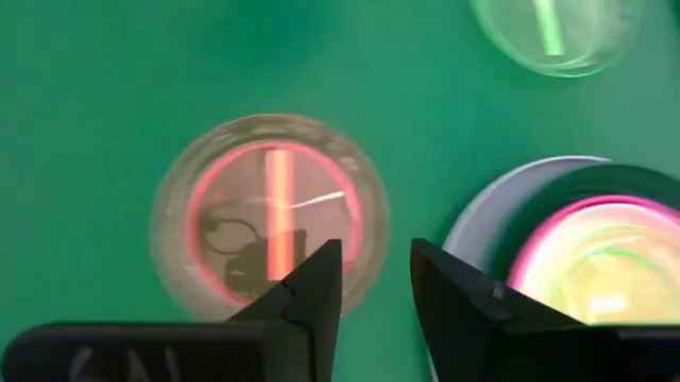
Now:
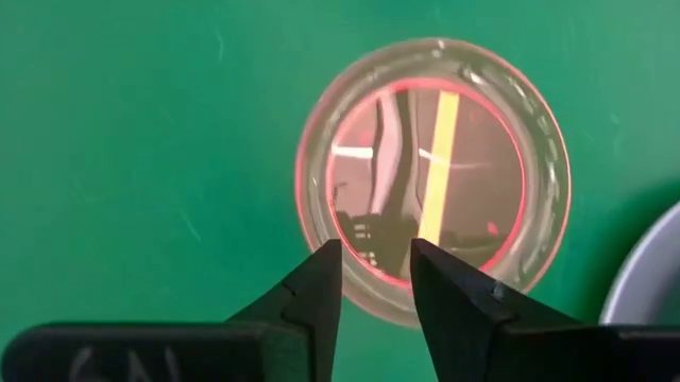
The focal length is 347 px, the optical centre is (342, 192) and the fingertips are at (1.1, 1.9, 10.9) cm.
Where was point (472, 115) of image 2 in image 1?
[306, 166]
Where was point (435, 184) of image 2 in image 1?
[281, 224]
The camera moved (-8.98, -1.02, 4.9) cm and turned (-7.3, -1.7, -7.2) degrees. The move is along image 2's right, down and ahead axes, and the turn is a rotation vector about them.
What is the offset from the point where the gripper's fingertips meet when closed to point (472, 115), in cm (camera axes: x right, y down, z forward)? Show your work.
In image 1: (306, 166)
Lens distortion: small
With the camera's turn undone = (306, 166) rotated by (7.3, 1.7, 7.2) degrees = (322, 117)
Shift in x = 322 - 472 = -150 px
Pixels from centre = 322 - 342 = -20 px
Depth = (focal length · move right - pixels from centre · move ahead) / shift = (347 · (-8.98) - (-20) · 4.9) / (-150) = (-3116.06 - (-98)) / (-150) = -3018.06 / (-150) = 20.1 cm
Right of the camera = (x - centre x) · depth / focal length = (472 - 342) · 20.1 / 347 = 7.5 cm
Down from the camera = (y - centre y) · depth / focal length = (115 - 192) · 20.1 / 347 = -4.5 cm
From the fingertips = (right, down, depth) - fingertips = (7.5, -4.5, 20.1) - (1.1, 1.9, 10.9) = (6.4, -6.4, 9.2) cm
Between the fingers? no
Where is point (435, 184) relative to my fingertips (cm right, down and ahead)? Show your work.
In image 1: (281, 224)
Lens distortion: small
With the camera's turn undone = (281, 224) rotated by (7.3, 1.7, 7.2) degrees = (291, 173)
Shift in x = 291 - 435 = -144 px
Pixels from centre = 291 - 342 = -51 px
Depth = (focal length · move right - pixels from centre · move ahead) / shift = (347 · (-8.98) - (-51) · 4.9) / (-144) = (-3116.06 - (-249.9)) / (-144) = -2866.16 / (-144) = 19.9 cm
Right of the camera = (x - centre x) · depth / focal length = (435 - 342) · 19.9 / 347 = 5.3 cm
Down from the camera = (y - centre y) · depth / focal length = (184 - 192) · 19.9 / 347 = -0.5 cm
From the fingertips = (right, down, depth) - fingertips = (5.3, -0.5, 19.9) - (1.1, 1.9, 10.9) = (4.2, -2.4, 9.0) cm
Between the fingers? no
